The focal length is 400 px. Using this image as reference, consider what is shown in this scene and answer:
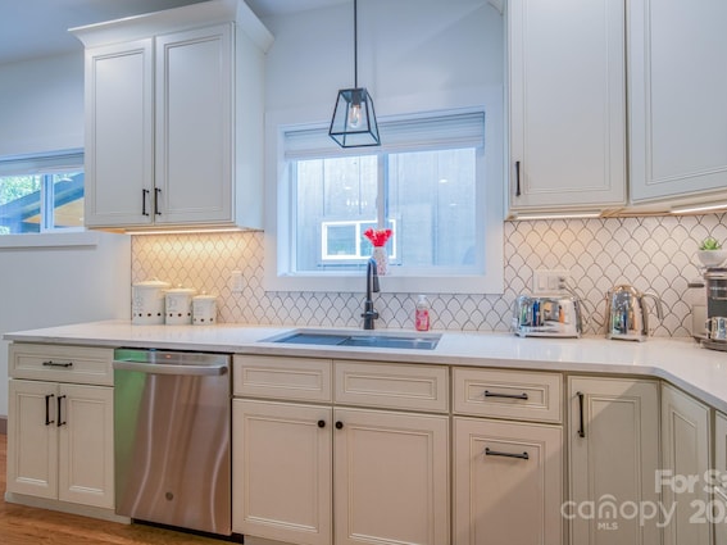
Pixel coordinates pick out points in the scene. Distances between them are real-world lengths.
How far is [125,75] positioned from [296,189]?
1138 mm

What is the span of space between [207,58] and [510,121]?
1641 millimetres

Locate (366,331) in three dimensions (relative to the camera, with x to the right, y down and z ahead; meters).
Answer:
(0.02, 0.32, 2.19)

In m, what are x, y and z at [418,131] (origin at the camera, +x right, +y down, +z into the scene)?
(0.32, -0.81, 2.30)

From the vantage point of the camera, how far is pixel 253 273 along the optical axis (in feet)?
8.26

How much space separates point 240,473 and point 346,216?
4.89ft

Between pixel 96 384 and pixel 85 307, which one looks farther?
pixel 85 307

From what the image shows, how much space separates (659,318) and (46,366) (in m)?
2.99

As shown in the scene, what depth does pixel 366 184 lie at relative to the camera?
2466 mm

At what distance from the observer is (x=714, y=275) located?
154 cm

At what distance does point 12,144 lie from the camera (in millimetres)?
3043

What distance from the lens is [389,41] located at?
2.27 meters

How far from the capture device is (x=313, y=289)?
7.85 feet

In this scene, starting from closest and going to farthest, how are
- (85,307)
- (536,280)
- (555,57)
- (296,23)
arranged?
(555,57) < (536,280) < (296,23) < (85,307)

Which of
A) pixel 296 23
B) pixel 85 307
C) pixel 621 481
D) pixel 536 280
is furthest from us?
pixel 85 307

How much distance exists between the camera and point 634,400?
1.37 m

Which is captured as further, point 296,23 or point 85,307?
point 85,307

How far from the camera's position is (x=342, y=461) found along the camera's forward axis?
1660mm

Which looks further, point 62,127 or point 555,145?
point 62,127

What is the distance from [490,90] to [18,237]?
339 centimetres

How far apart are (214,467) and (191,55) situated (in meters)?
2.12

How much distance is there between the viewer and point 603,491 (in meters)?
1.40

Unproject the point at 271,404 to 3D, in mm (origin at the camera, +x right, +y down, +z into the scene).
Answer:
(-397, 570, 1755)
